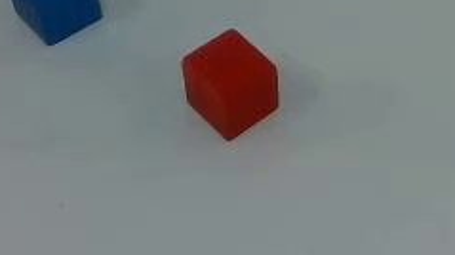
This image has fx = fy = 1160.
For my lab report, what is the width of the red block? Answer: Close to 4.0 centimeters.
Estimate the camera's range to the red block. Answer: About 47.6 centimeters from the camera.
